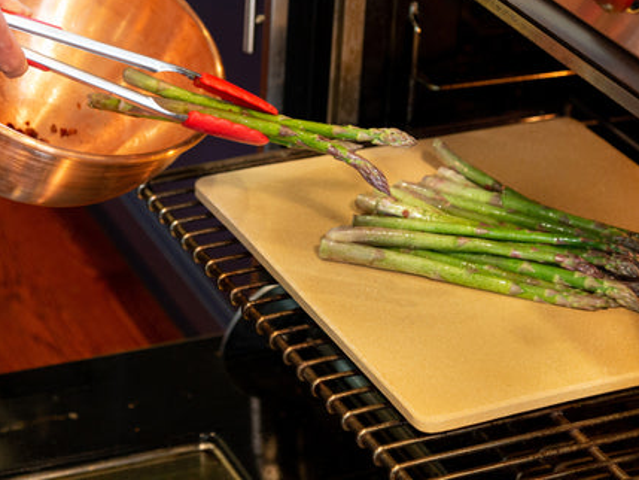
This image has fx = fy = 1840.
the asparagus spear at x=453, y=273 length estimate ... 0.20 metres.
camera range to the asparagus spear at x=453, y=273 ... 1.23 metres.
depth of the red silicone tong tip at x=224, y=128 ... 1.17 metres.
